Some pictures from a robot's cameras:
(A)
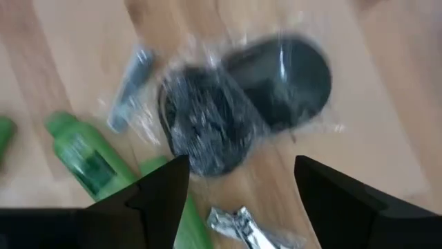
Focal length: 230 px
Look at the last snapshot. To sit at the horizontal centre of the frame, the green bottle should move right.
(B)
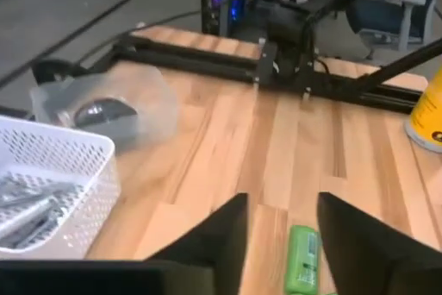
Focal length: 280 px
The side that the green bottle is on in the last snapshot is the right.
